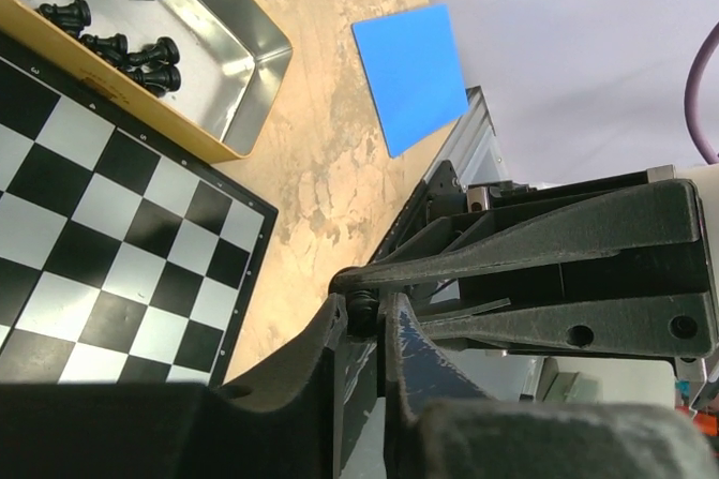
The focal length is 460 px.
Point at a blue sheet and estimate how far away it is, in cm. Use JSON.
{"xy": [406, 42], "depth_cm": 60.1}
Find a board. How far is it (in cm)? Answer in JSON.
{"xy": [103, 238], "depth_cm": 27.6}
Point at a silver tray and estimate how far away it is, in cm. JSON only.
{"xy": [233, 44], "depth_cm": 37.7}
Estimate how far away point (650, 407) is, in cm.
3.3
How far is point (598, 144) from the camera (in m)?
0.774
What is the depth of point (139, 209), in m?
0.295
